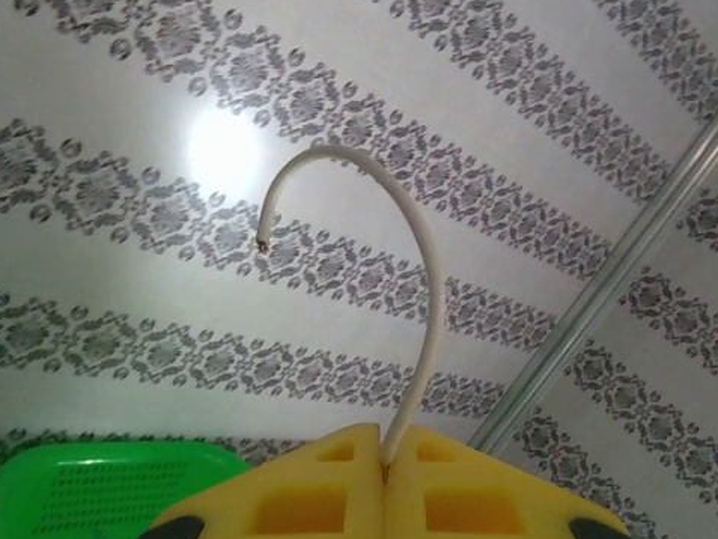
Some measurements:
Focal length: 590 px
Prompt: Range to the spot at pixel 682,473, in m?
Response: about 0.757 m

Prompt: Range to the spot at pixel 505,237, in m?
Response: about 0.722 m

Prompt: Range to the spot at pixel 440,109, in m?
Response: about 0.565 m

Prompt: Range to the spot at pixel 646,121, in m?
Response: about 0.733 m

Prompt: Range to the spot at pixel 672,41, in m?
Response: about 0.674 m

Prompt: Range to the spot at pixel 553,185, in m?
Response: about 0.712 m

